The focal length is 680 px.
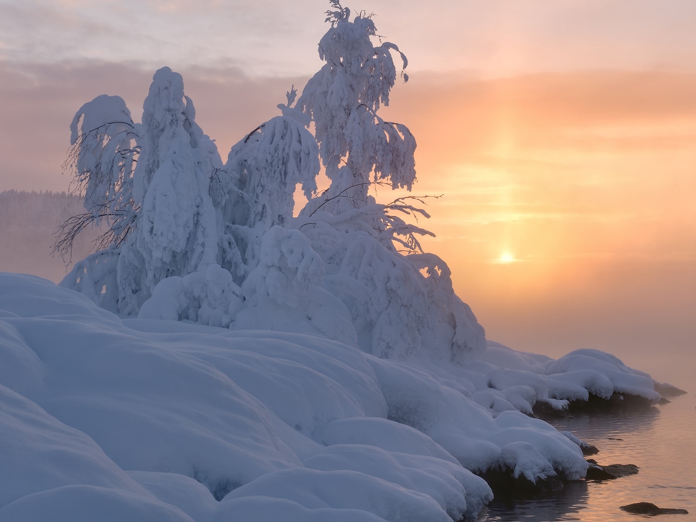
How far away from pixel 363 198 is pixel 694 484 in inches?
655

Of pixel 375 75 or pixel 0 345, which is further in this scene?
pixel 375 75

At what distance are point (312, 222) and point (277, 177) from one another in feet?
8.89

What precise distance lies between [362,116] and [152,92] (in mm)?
10378

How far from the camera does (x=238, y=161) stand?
2073cm

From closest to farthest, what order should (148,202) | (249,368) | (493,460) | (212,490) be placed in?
(212,490) < (249,368) < (493,460) < (148,202)

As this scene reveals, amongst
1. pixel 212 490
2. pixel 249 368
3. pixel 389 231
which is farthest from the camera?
pixel 389 231

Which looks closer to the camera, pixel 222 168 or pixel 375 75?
pixel 222 168

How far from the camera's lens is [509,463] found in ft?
40.8

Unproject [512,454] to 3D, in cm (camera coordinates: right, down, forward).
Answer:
(301, 356, 1254)

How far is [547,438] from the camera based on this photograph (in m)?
13.3

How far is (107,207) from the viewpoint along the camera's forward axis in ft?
67.9

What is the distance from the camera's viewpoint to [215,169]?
1915 cm

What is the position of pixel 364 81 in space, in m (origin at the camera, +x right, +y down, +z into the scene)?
(0.63, -7.03, 26.56)

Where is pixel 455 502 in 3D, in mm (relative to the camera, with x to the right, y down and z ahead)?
(1463, 3287, 9274)

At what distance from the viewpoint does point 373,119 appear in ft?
86.8

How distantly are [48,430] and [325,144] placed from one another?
21448 mm

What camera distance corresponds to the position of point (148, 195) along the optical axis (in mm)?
17400

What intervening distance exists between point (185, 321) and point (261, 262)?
235 cm

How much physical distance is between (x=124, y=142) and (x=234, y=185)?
348cm

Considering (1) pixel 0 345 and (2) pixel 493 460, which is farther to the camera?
(2) pixel 493 460

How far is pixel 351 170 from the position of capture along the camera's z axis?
27.2 meters

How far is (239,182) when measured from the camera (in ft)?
69.2
